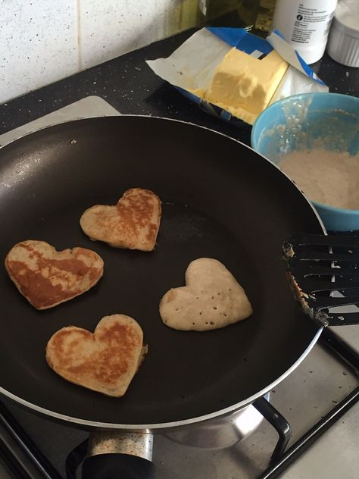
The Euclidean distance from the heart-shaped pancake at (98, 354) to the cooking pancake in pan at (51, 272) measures 8.8 cm.
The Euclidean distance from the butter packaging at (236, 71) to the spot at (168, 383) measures 35.7 cm.
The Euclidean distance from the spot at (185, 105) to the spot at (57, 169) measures 19.7 cm.
